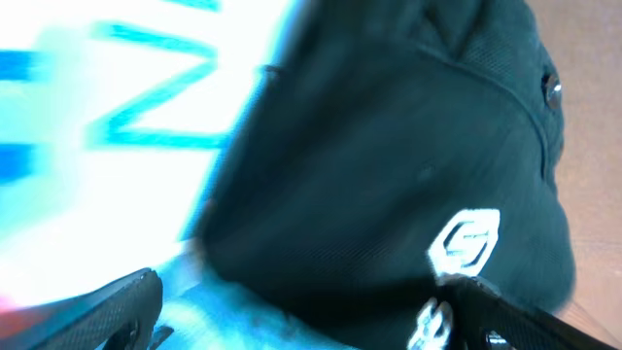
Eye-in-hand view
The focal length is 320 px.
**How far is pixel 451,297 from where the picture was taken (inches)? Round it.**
4 in

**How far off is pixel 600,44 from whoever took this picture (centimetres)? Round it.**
19 cm

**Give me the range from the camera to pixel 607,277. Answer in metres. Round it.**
0.48 m

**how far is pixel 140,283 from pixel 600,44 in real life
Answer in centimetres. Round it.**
26 cm

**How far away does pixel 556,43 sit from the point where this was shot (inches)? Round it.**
8 in

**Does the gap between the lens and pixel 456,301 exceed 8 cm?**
yep

